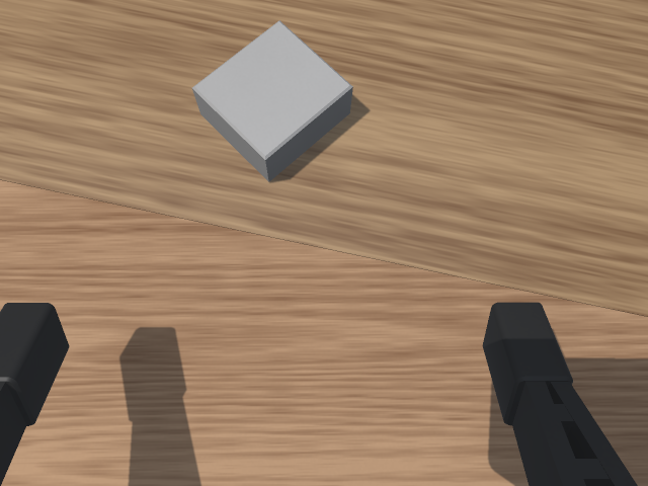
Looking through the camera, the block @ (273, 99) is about 6 inches away.
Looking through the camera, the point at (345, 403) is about 6 inches away.
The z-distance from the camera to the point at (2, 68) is 7 inches.
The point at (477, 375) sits 6 inches from the camera.
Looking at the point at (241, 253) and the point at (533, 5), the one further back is the point at (533, 5).
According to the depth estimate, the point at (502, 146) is 7 inches from the camera.
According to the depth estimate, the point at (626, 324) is 6 inches from the camera.
